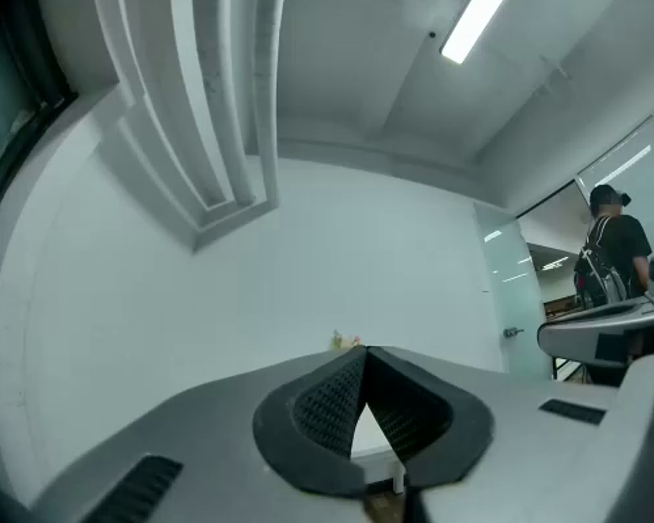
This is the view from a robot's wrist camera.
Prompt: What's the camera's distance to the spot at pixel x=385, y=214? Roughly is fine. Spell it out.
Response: One hundred fifty-eight centimetres

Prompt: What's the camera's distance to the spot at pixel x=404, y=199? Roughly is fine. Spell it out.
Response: One hundred sixty-eight centimetres

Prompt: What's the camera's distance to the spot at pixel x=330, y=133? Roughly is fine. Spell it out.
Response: Two hundred three centimetres

